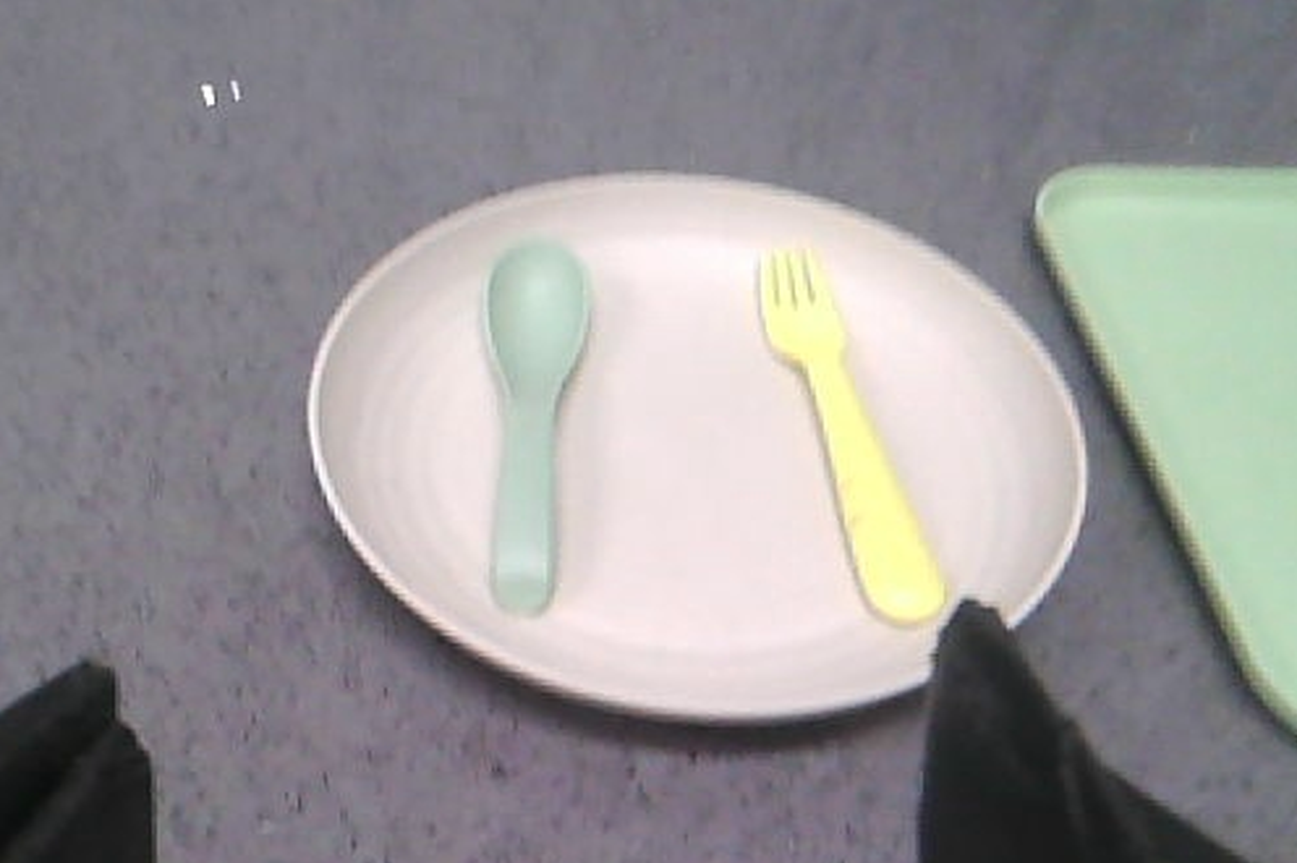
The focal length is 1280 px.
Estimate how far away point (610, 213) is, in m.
0.45
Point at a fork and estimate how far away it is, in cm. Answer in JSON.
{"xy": [895, 568], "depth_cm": 35.7}
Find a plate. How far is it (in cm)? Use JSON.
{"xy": [709, 605], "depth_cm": 36.0}
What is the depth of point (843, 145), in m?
0.52
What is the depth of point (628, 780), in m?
0.32
